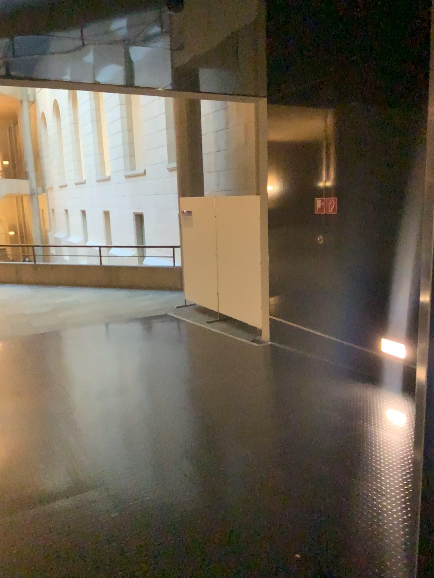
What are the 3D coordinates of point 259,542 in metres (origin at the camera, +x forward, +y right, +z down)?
(2.22, 0.20, 1.20)

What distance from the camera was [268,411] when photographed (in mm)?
3715

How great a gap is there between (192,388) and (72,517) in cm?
185

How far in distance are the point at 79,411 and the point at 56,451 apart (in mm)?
650

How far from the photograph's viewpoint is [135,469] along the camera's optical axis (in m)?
2.98

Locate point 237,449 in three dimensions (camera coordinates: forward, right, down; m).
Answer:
(3.12, 0.14, 1.08)

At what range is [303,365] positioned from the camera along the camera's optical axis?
188 inches

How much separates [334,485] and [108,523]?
122 centimetres

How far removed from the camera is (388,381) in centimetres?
419

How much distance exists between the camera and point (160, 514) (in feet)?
8.14

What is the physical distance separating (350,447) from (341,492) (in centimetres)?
49

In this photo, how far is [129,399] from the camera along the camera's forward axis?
409cm

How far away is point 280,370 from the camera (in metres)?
4.66

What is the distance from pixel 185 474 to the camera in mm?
2877

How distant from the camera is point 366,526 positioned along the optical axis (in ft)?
7.57

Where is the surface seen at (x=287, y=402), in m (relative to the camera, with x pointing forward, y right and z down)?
(3.88, 0.57, 0.96)
